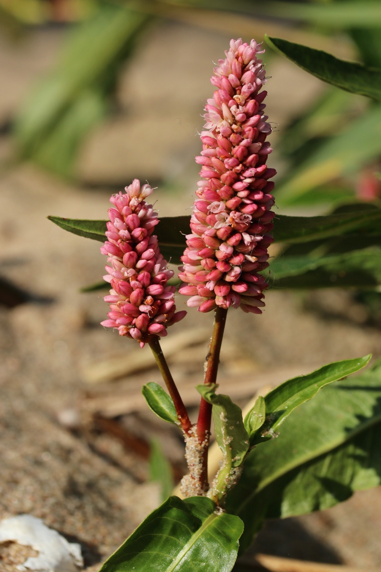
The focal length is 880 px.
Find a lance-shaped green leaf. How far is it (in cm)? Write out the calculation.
Location: (301, 393)
Edge pixels: (250, 438), (370, 354)
Size in the image = √((370 − 250)² + (438 − 354)²) = 146 px
Physical size ≈ 2.0 cm
Distance = focal length × physical size ÷ size in the image = 880 × 2.0 ÷ 146 = 12.1 cm
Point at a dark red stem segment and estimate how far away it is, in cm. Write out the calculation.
Location: (211, 378)
Edge pixels: (202, 486), (219, 308)
Size in the image = √((219 − 202)² + (486 − 308)²) = 179 px
Physical size ≈ 2.4 cm
Distance = focal length × physical size ÷ size in the image = 880 × 2.4 ÷ 179 = 11.8 cm
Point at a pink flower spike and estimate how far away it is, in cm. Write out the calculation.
Location: (231, 189)
Edge pixels: (222, 306), (245, 43)
Size in the image = √((245 − 222)² + (306 − 43)²) = 264 px
Physical size ≈ 3.3 cm
Distance = focal length × physical size ÷ size in the image = 880 × 3.3 ÷ 264 = 11.0 cm
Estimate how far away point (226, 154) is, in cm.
10.9
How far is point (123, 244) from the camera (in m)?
0.110
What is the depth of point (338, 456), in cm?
14.3
